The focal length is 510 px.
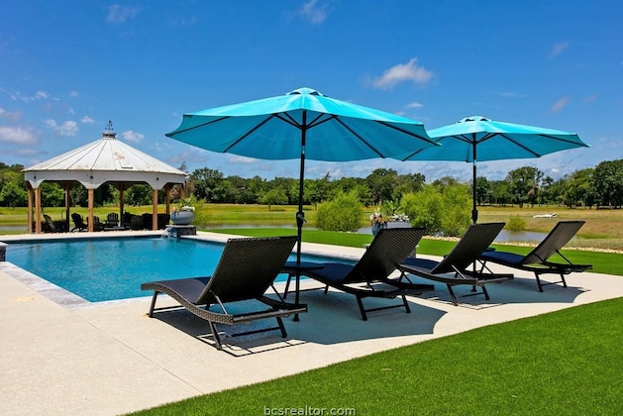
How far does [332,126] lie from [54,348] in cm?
414

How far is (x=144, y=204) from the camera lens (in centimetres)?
5595

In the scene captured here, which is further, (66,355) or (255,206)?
(255,206)

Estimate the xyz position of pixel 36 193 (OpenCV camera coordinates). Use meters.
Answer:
(-10.31, -0.54, 19.00)

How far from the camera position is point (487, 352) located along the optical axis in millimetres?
4241

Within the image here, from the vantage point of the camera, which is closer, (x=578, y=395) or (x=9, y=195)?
(x=578, y=395)

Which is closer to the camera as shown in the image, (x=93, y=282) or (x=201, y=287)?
(x=201, y=287)

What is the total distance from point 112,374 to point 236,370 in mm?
874

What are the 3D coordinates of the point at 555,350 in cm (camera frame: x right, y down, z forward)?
(206, 120, 431)

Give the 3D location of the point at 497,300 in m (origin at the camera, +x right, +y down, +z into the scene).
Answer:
(2.46, 1.22, 6.71)

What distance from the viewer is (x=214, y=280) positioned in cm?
462

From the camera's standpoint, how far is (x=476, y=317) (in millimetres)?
5672

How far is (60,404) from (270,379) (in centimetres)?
133

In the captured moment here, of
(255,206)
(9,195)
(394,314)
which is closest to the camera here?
(394,314)

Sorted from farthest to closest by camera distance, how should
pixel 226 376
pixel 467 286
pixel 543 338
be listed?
1. pixel 467 286
2. pixel 543 338
3. pixel 226 376

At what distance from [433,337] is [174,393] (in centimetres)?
254

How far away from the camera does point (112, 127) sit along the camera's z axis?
22.2 m

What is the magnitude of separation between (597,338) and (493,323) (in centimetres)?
98

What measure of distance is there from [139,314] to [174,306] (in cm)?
38

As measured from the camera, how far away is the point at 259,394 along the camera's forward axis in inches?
128

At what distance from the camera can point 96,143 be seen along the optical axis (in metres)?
21.0

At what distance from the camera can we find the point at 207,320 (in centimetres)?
485

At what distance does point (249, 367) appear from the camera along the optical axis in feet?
12.7
